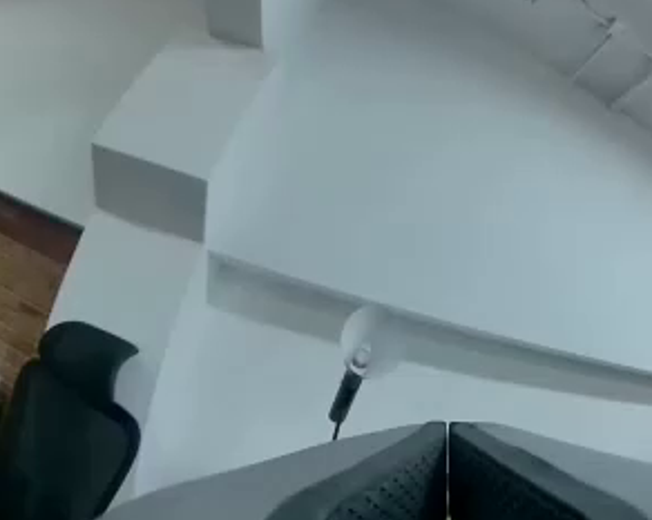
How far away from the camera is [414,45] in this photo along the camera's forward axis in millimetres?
1417

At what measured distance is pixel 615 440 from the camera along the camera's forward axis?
1.06 meters

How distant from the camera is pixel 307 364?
1148 mm

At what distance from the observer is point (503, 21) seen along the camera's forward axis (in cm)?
141.1

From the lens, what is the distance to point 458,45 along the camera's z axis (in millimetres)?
1457

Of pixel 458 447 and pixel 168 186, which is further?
pixel 168 186

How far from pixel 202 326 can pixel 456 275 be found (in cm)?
88.4

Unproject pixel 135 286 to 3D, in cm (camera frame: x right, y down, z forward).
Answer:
(-56.9, 7.7, 101.3)

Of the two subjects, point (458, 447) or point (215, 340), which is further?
point (215, 340)

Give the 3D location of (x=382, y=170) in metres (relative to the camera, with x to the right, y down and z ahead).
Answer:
(0.196, -0.327, 1.202)

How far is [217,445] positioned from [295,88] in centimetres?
129.2

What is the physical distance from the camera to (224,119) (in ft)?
3.32

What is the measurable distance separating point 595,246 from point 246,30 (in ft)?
5.44

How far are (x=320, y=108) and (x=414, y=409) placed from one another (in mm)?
1171

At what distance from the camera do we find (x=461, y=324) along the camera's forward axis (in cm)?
105.6

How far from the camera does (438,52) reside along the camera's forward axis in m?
1.42

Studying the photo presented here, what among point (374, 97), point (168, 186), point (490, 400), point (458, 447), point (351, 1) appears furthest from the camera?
point (351, 1)

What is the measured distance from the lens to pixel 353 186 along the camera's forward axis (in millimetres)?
1175

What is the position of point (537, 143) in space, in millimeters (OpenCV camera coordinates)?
(959, -568, 1317)

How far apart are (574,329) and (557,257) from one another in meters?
0.31

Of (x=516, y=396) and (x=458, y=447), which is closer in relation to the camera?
(x=458, y=447)

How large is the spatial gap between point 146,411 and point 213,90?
0.95 m

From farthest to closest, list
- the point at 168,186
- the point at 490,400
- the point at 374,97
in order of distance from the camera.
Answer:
the point at 374,97, the point at 490,400, the point at 168,186
